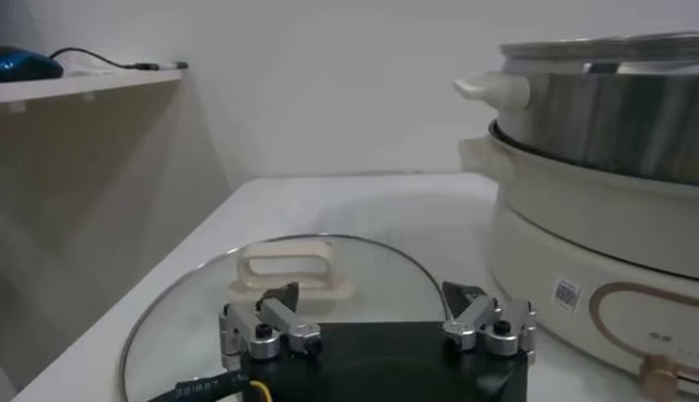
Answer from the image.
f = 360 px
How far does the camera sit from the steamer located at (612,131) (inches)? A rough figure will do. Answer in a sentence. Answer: The distance between the lens and the steamer located at (612,131) is 8 inches.
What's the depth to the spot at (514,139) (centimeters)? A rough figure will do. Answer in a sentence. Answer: Relative to the camera, the spot at (514,139) sits at a depth of 28 centimeters.
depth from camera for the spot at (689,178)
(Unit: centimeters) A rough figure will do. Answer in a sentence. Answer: The depth of the spot at (689,178) is 19 centimeters.
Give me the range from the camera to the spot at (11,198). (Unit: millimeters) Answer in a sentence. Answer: Measured from the camera, the spot at (11,198) is 812 millimeters away.
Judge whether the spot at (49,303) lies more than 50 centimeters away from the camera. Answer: yes
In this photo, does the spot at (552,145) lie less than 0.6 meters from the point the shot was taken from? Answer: yes
